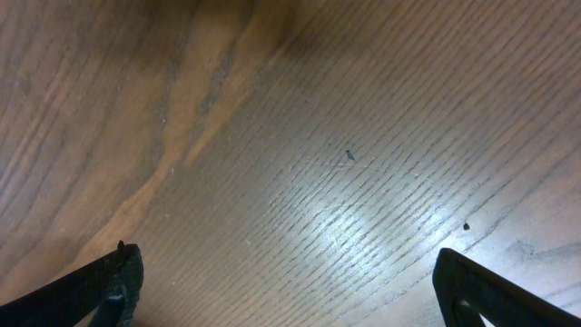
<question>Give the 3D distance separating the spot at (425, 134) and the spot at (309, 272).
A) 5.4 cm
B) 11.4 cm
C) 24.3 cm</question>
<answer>B</answer>
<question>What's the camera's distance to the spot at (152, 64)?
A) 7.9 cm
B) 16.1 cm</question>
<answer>B</answer>
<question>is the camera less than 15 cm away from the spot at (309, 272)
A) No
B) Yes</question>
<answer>A</answer>
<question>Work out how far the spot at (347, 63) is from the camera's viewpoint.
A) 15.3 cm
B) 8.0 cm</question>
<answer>A</answer>
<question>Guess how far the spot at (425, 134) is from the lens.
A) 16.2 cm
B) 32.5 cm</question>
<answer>A</answer>
